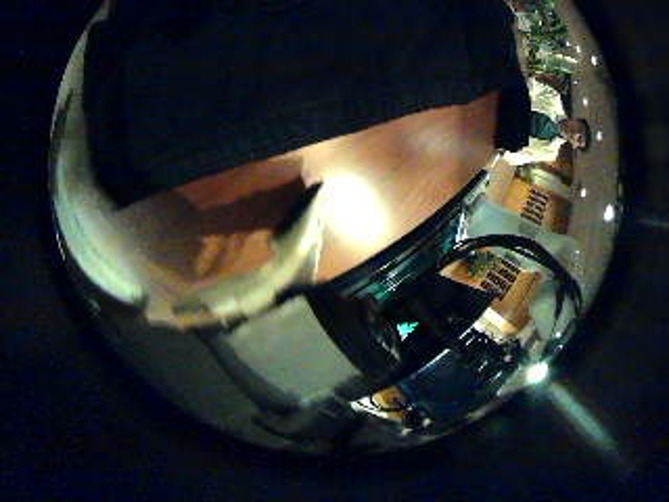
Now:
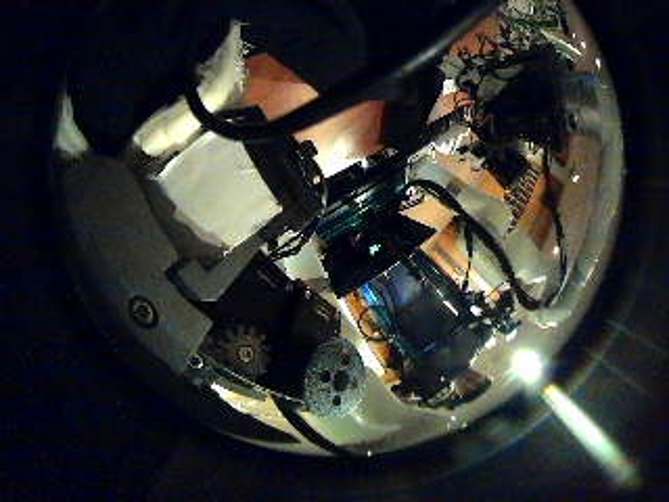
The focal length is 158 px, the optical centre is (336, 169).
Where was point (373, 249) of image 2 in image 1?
[404, 330]
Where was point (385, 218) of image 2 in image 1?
[424, 285]
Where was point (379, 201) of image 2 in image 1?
[420, 267]
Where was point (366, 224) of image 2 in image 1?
[398, 298]
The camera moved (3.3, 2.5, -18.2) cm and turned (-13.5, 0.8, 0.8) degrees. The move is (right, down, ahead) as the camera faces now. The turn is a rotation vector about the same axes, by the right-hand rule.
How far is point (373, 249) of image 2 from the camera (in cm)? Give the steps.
In image 1: (404, 330)
Lens distortion: too large to triangulate
Depth ≈ 48.8 cm
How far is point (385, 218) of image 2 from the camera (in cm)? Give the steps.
In image 1: (424, 285)
Lens distortion: too large to triangulate
Depth ≈ 55.1 cm
